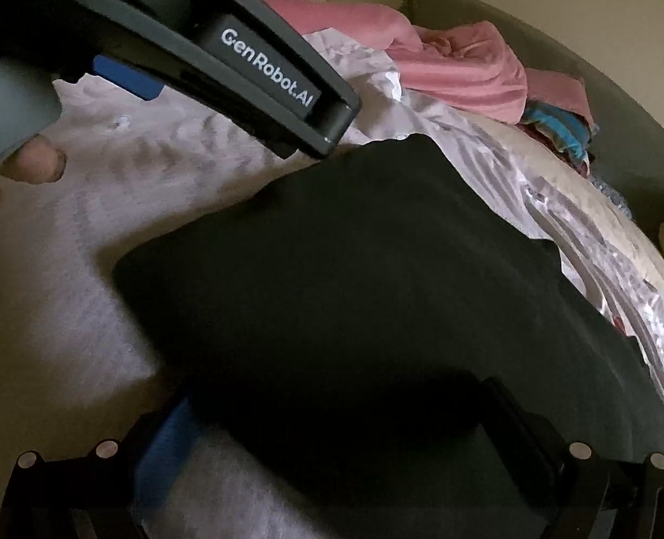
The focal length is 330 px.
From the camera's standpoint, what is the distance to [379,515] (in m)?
0.080

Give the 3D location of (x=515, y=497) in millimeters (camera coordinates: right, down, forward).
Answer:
(65, 80, 83)

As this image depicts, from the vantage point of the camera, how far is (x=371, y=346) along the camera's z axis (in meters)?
0.107

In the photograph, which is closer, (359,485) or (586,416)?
(359,485)

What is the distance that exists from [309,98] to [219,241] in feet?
0.218

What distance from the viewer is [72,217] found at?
125 mm

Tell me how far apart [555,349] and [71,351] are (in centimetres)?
21.1

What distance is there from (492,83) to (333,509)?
1190 millimetres

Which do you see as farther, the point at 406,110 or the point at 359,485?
the point at 406,110

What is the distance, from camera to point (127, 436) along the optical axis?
0.067 meters

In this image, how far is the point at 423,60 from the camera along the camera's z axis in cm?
70.3

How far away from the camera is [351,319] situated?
0.365 ft

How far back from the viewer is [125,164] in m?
0.170

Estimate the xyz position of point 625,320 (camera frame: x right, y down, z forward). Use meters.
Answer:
(0.332, 0.052, 0.261)

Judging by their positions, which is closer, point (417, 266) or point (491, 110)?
point (417, 266)

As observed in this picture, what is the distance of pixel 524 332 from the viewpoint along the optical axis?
0.136 metres

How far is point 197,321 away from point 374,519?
3.29 inches

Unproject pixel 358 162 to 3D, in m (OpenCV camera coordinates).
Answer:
(0.015, -0.061, 0.183)

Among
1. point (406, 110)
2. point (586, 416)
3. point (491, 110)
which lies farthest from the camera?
point (491, 110)

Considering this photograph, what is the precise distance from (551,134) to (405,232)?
149.4cm

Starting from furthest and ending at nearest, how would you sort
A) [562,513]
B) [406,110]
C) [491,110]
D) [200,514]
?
[491,110], [406,110], [200,514], [562,513]

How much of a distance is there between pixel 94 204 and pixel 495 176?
0.400m

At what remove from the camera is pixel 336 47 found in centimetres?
48.9
